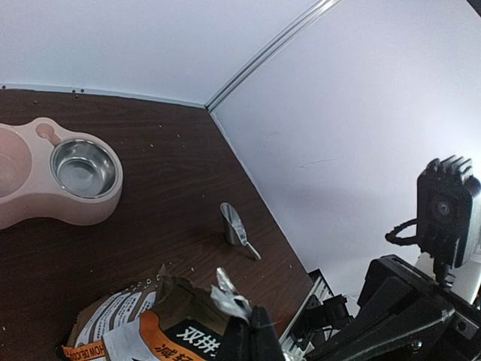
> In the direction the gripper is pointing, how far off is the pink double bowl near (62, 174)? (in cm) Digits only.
24.5
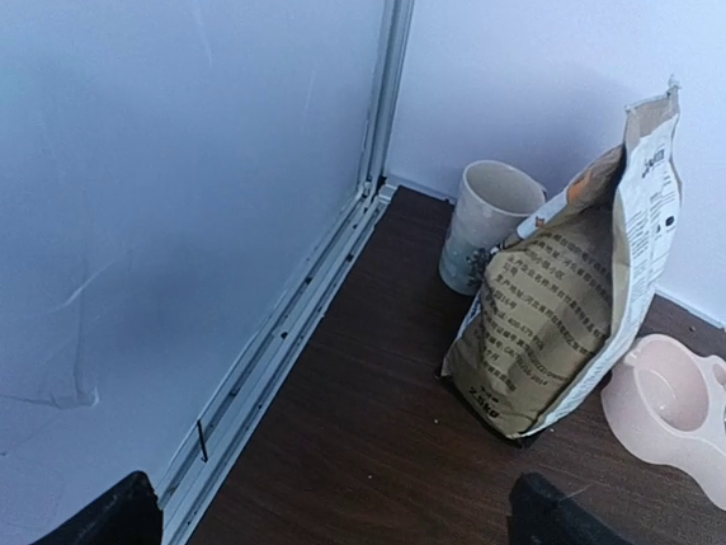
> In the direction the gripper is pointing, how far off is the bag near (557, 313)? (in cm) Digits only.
18.5
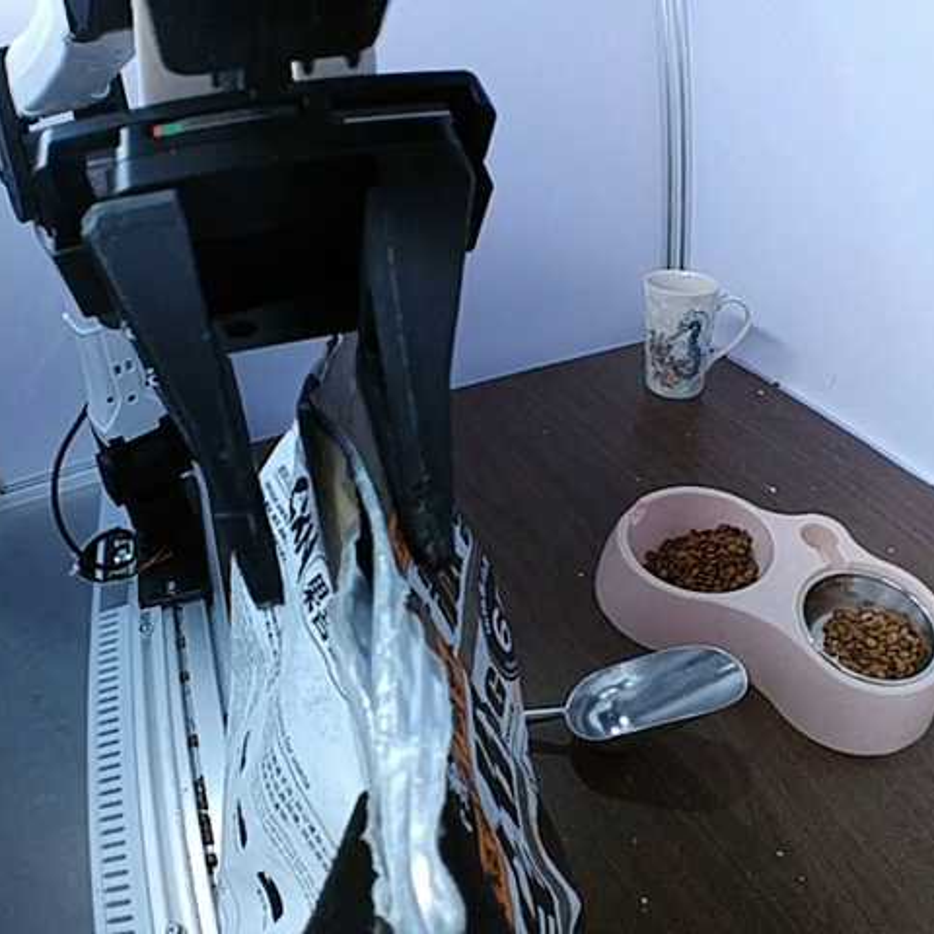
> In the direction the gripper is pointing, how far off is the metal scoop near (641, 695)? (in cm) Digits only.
22.7
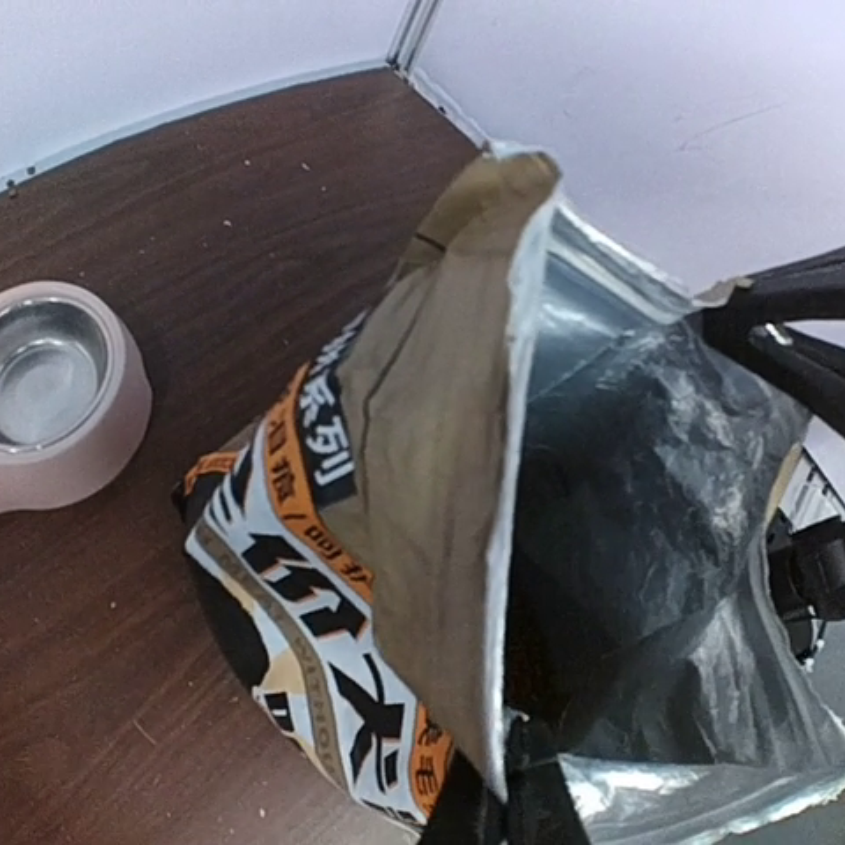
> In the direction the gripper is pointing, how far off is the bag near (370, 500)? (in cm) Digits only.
3.9
